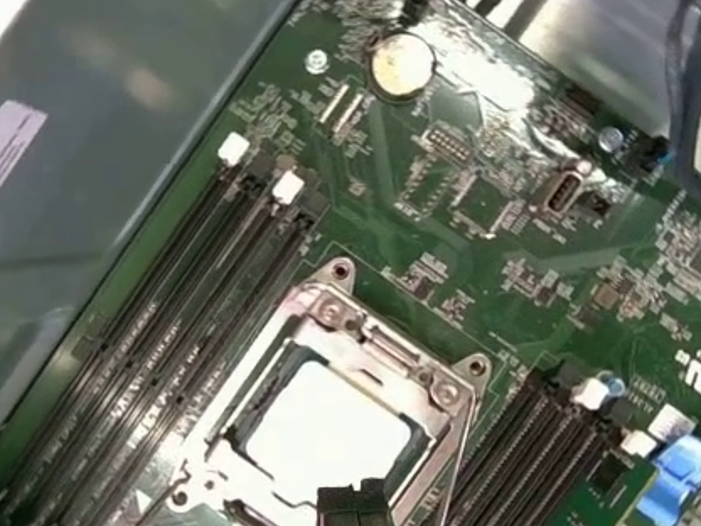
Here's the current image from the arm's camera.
Input: What's the depth to the green motherboard at <521, 226>, in inches?
Output: 8.9 inches
Input: i need the depth for the cpu at <319, 432>
Use inches.
Output: 8.5 inches
Input: What is the distance between the camera and point <683, 176>, in inches?
Output: 8.3 inches
Input: Distance of point <383, 383> from camera < 19 inches? (yes/no)
Output: yes
Input: Need the closer of point <386, 260> and point <132, 56> to the camera.
Output: point <132, 56>
